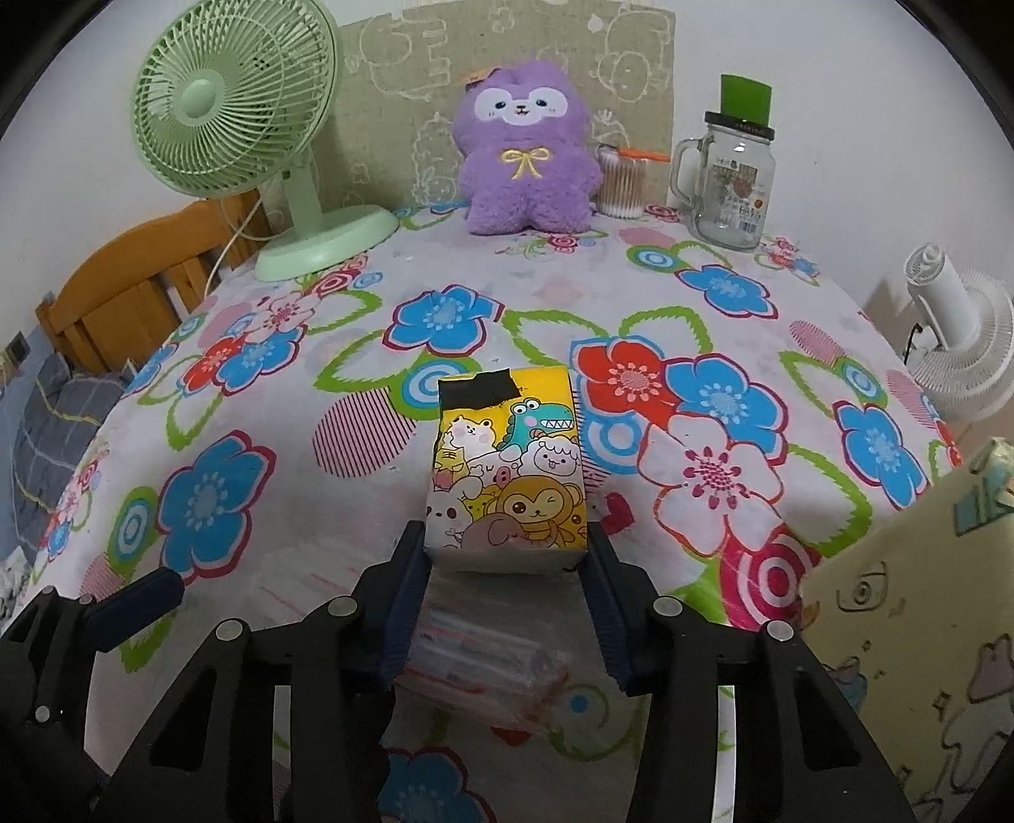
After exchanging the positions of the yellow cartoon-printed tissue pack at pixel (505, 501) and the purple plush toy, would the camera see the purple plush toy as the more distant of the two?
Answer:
no
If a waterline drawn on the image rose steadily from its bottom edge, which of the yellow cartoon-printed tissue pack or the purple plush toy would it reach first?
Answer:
the yellow cartoon-printed tissue pack
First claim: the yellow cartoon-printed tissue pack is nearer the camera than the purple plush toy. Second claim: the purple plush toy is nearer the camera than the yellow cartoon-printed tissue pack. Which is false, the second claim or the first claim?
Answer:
the second claim
